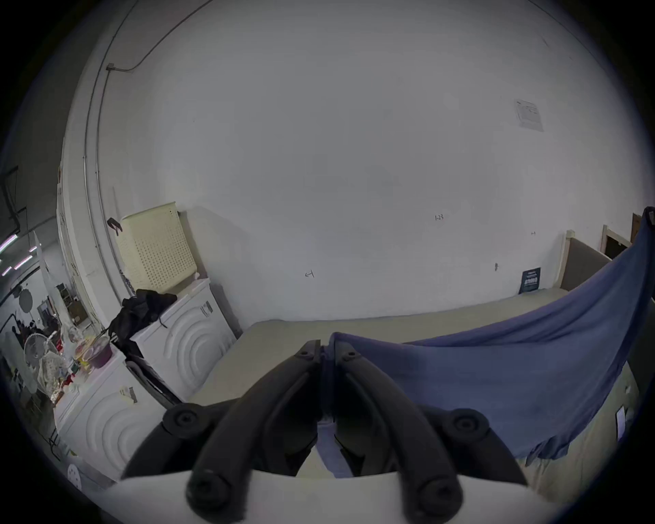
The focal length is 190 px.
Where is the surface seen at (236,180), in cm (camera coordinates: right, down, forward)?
(-45.9, -41.3, 85.3)

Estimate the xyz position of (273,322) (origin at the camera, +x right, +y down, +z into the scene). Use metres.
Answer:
(-0.325, 0.359, 1.091)

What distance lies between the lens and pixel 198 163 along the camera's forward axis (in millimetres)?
843

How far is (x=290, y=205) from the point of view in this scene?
858 mm

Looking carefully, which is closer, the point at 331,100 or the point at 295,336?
the point at 331,100

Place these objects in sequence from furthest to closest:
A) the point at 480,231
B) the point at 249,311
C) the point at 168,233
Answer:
the point at 249,311, the point at 168,233, the point at 480,231

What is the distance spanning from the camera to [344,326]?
0.96 m

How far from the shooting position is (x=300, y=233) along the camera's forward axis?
901 mm

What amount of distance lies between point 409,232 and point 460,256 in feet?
0.95

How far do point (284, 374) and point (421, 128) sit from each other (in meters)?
0.91

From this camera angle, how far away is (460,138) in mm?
588

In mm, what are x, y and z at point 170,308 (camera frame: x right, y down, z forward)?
(-758, 218, 712)

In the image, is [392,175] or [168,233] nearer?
[392,175]

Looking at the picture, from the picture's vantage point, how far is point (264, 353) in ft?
2.76

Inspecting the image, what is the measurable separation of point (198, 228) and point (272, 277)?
1.897 ft

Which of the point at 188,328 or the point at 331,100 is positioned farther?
the point at 188,328

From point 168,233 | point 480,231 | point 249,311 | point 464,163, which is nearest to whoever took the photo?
point 464,163

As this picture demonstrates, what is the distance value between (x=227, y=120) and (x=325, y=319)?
1208 mm

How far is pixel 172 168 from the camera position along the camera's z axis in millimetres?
878

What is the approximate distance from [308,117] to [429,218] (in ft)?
2.25

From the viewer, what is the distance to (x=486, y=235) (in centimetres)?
71.9

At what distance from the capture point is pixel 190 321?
0.81 metres

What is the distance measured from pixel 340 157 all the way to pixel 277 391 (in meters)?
0.84
